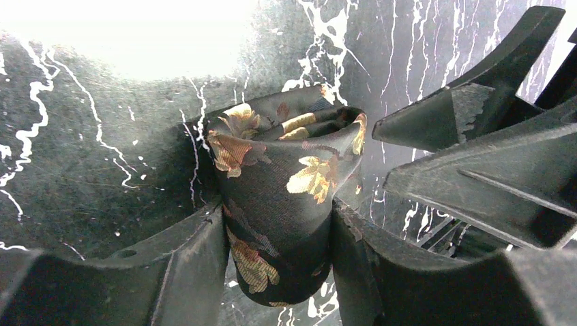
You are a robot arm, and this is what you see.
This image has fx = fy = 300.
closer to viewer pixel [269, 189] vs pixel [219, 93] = pixel [269, 189]
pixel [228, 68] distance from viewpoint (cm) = 15
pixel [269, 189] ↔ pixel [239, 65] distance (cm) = 8
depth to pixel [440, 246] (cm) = 39
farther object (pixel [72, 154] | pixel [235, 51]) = pixel [235, 51]
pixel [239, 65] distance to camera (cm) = 15
